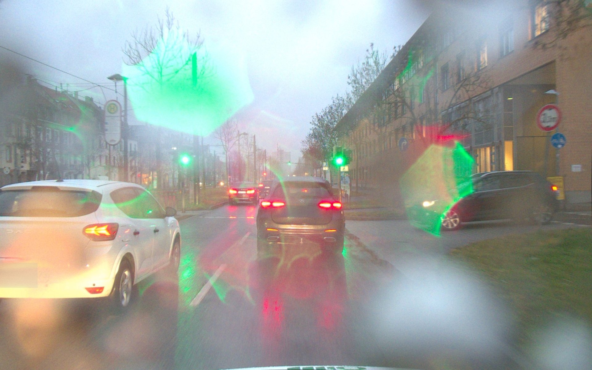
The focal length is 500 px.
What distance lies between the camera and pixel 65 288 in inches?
185

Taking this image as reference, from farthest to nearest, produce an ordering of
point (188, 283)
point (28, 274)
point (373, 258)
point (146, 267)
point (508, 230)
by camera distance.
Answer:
point (508, 230), point (373, 258), point (188, 283), point (146, 267), point (28, 274)

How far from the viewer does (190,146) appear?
80.5ft

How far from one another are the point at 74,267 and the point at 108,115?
12144mm

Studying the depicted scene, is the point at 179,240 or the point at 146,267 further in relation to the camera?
the point at 179,240

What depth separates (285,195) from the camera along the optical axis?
31.7 ft

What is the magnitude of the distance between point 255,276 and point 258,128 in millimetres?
2688

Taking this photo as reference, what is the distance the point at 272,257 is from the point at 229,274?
2.85ft

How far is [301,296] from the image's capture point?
9480mm

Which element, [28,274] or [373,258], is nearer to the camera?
[28,274]

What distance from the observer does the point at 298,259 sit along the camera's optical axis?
962cm

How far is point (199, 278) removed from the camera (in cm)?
796

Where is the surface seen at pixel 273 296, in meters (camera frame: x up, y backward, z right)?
(-2.05, -9.38, -0.53)

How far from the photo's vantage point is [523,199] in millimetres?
11396

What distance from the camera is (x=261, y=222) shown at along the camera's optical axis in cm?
961

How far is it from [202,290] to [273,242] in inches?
104

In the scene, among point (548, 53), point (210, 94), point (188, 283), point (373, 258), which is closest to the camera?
point (188, 283)

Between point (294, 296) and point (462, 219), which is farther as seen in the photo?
point (462, 219)

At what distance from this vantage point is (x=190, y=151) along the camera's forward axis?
966 inches

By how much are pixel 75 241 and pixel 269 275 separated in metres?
5.08

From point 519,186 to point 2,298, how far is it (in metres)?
10.3

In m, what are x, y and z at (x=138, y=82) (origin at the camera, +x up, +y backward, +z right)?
(4.26, -22.41, -7.31)

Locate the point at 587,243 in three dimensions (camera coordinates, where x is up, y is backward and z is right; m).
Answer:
(-1.09, -9.28, 5.34)
